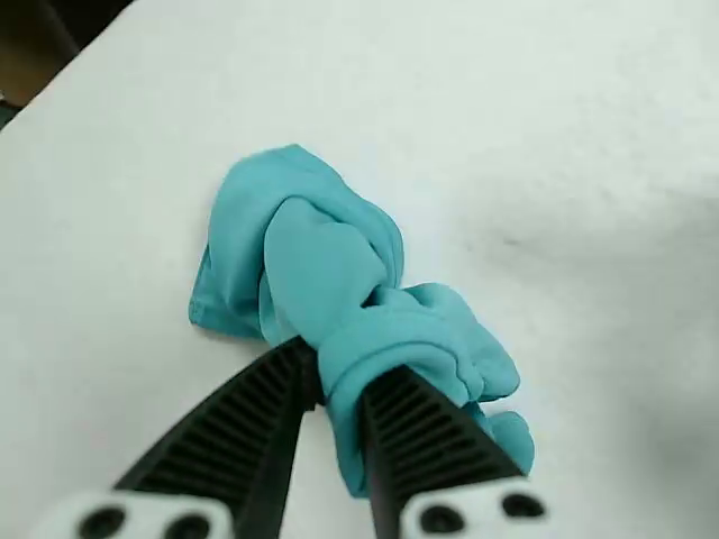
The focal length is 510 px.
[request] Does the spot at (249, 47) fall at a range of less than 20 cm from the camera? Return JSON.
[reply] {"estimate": false}
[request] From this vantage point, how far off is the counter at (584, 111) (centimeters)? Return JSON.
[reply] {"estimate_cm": 28.8}
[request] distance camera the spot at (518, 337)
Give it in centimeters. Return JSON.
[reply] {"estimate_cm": 28.7}
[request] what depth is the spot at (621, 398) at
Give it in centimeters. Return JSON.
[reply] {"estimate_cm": 27.2}
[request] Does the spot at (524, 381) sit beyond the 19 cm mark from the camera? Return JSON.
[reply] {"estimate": true}
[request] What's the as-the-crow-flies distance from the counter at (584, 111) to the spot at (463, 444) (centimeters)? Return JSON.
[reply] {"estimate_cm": 25.6}
